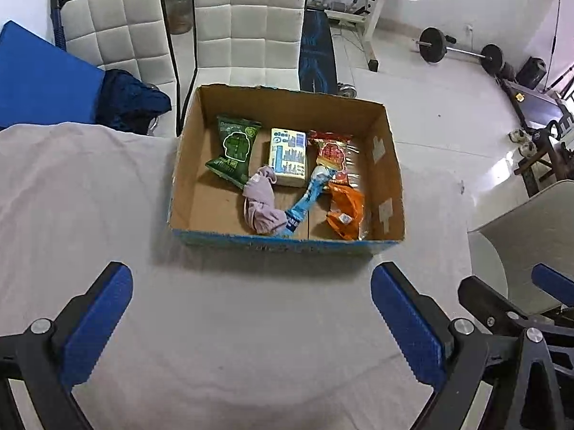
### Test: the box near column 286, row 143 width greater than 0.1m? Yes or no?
No

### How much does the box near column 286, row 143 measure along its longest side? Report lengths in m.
~0.097m

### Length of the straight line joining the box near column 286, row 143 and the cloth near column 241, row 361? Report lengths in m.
~0.359m

